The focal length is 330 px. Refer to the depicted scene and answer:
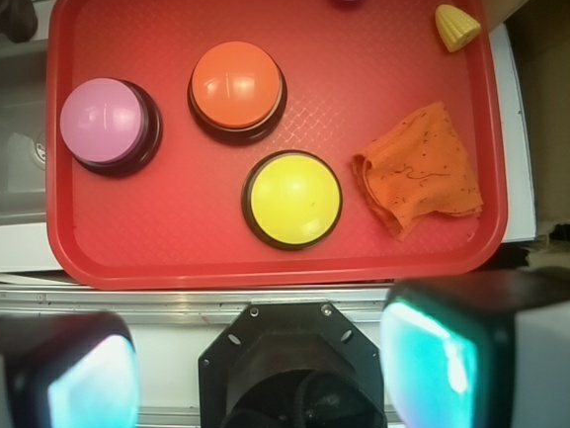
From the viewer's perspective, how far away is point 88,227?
28.6 centimetres

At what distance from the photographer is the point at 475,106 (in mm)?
306

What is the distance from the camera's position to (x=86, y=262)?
0.917ft

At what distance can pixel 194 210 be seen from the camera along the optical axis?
0.964 feet

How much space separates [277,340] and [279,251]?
3.13 inches

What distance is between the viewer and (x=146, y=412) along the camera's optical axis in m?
0.284

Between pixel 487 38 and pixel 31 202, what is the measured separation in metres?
0.457

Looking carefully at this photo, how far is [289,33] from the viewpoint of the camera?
305mm

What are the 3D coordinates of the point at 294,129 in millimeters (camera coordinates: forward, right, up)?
(301, 9, 77)

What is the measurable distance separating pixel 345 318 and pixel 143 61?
29.7 centimetres

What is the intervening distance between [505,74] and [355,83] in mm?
156

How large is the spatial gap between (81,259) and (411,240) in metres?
0.301

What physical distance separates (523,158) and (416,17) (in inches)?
6.78

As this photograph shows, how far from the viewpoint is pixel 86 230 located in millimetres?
285

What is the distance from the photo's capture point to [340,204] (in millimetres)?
271

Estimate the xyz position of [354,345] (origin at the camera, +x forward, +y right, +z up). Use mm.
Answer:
(272, 58, -109)

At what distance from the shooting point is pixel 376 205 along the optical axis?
0.949ft

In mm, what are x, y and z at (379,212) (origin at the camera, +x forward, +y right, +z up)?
(289, 83, 2)
